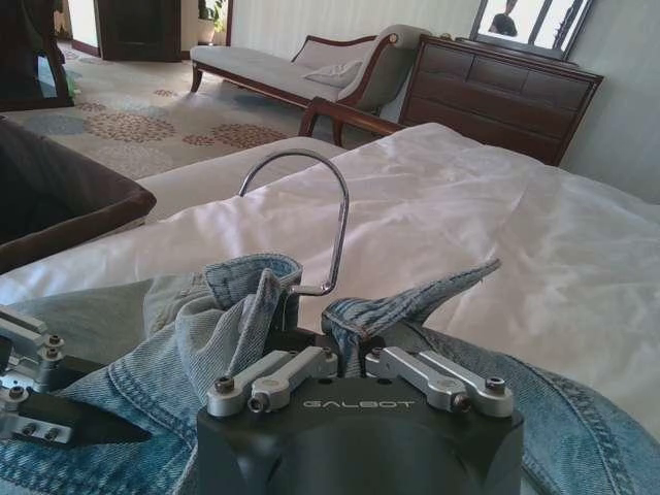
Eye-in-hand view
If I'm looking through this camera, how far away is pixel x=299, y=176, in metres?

0.873 m

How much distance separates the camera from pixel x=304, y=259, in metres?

0.626 m

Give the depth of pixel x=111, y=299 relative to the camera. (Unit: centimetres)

37.8 cm

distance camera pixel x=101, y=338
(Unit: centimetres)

35.5 cm

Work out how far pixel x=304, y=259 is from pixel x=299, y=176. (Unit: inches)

11.9 in

